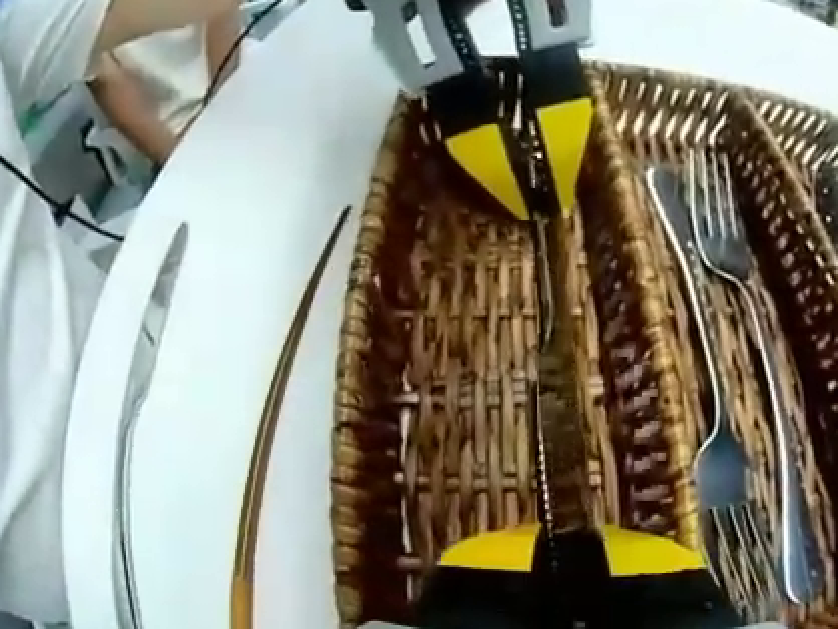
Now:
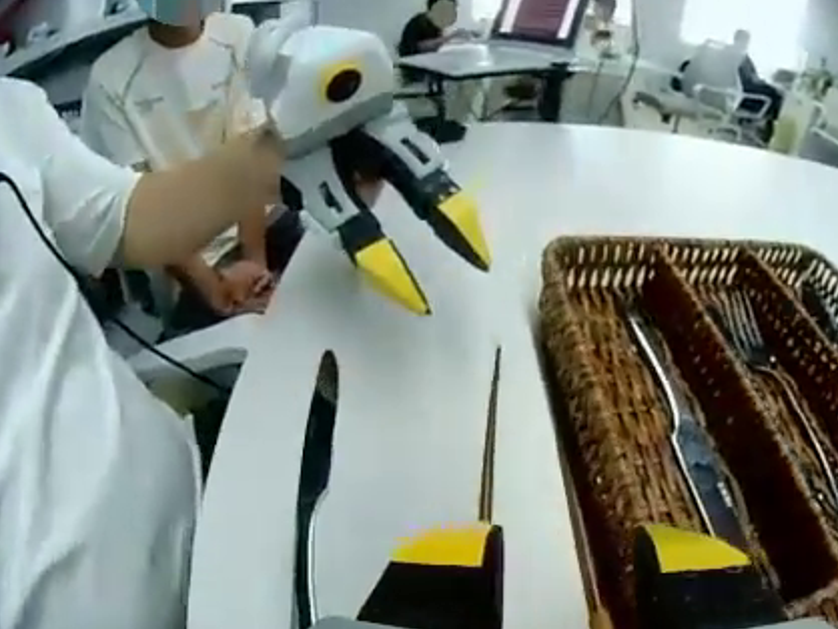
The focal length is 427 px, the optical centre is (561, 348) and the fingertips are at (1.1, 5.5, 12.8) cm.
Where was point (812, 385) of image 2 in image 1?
[800, 320]
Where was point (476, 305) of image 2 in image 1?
[343, 153]
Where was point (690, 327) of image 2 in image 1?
[601, 191]
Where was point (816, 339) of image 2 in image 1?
[821, 250]
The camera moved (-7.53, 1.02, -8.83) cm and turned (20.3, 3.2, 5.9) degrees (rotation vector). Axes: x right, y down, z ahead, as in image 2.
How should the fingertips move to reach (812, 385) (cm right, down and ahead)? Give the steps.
Match in image 1: (800, 320)
Lens distortion: too large to triangulate
Depth by eye: about 24.7 cm
Right of the camera: about 16.6 cm
Down from the camera: about 2.5 cm
From the fingertips = (right, down, depth) - fingertips = (16.6, 2.5, 24.7) - (1.1, 5.5, 12.8) = (15.5, -3.0, 11.9) cm
Between the fingers? no
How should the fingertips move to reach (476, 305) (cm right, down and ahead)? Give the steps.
Match in image 1: (343, 153)
Lens distortion: too large to triangulate
Depth by eye: about 29.7 cm
Right of the camera: about -6.1 cm
Down from the camera: about -3.0 cm
From the fingertips = (right, down, depth) - fingertips = (-6.1, -3.0, 29.7) - (1.1, 5.5, 12.8) = (-7.2, -8.5, 16.9) cm
Between the fingers? no
